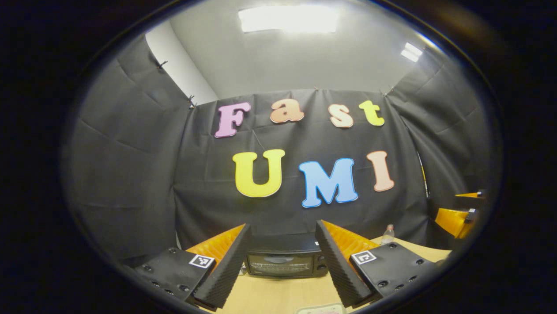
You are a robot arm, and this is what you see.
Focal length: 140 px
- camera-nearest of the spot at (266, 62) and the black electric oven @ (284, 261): black electric oven @ (284, 261)
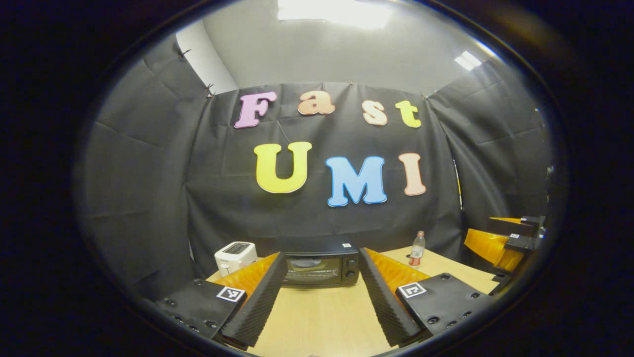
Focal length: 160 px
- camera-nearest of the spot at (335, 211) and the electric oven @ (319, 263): electric oven @ (319, 263)
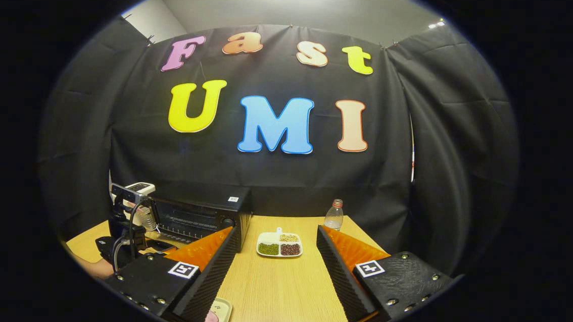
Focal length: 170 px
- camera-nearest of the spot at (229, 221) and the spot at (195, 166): spot at (229, 221)
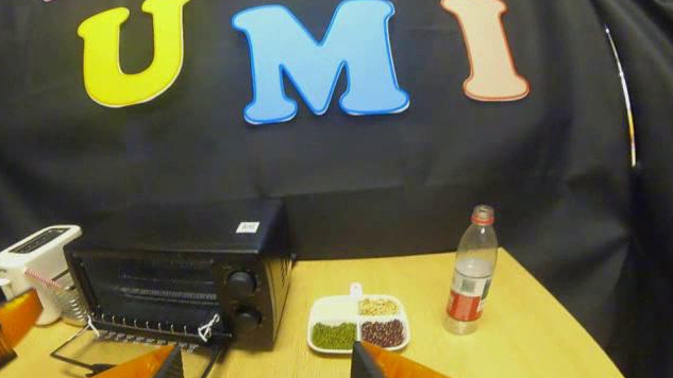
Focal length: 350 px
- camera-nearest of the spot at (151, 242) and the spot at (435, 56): spot at (151, 242)
